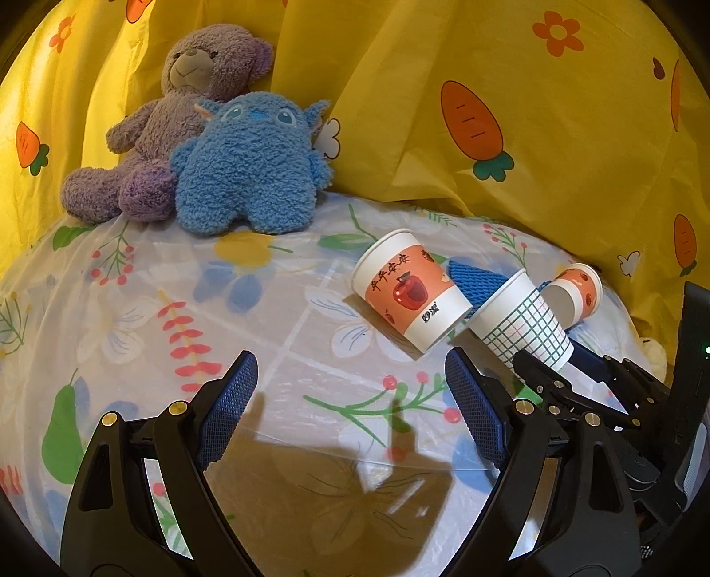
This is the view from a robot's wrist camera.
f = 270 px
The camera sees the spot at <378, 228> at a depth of 32.3 cm.
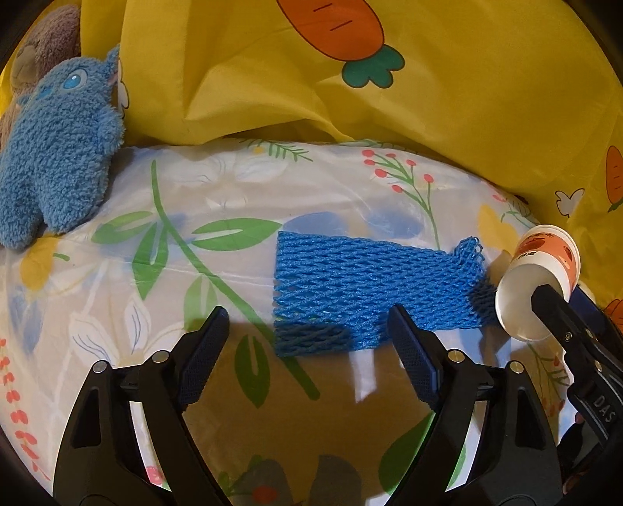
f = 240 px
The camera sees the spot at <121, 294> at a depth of 11.1 cm.
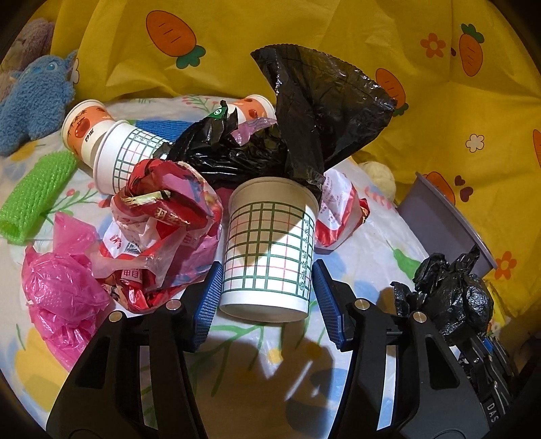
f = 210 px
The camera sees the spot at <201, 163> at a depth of 12.3 cm.
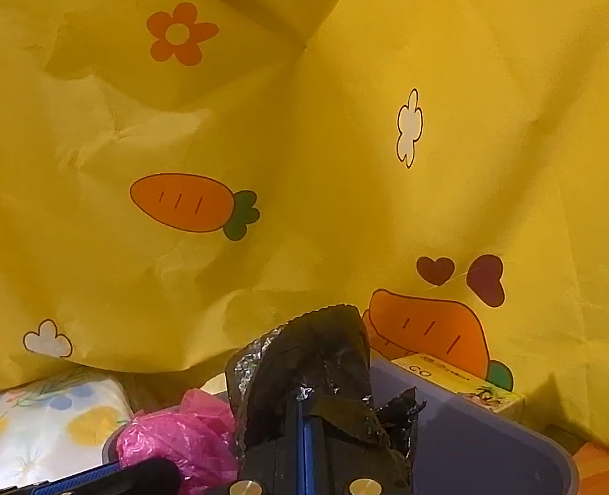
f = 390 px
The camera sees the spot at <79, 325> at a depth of 43.1 cm.
